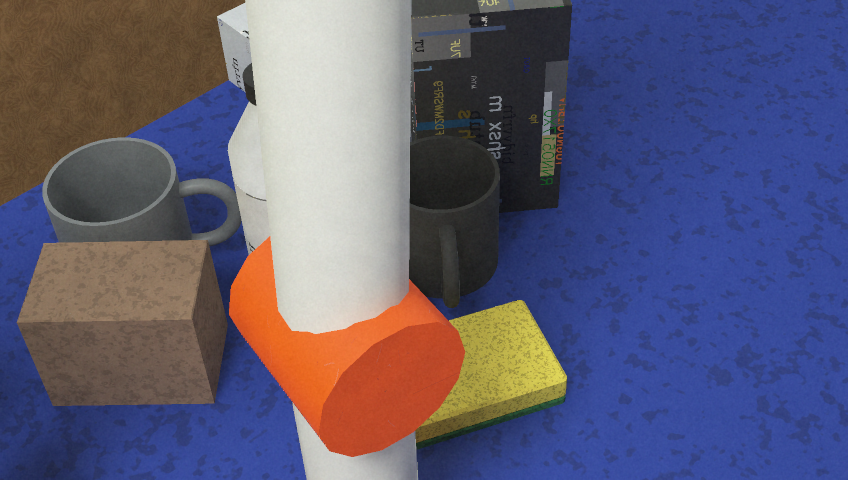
Is the mug at (456, 230) more remote from the camera than the point at (658, 75)? (yes/no)
no
Could you estimate how far the box at (125, 323) is from the camera, in mm? Leave out the unit.
637
How far is the point at (209, 227) located from the mug at (456, 230), in mm? Leave out the unit.
197
Identify whichever of the point at (81, 292) and the point at (209, 227) lies farther from the camera.
point at (209, 227)
Depth reading at the point at (243, 376), in mm? Leave out the unit.
704
Which is closer to the camera if you compare the point at (107, 399) and the point at (131, 77)?
point at (107, 399)
If I'm looking through this camera, how far away is the point at (517, 408), in mm? Leave out the unit.
667
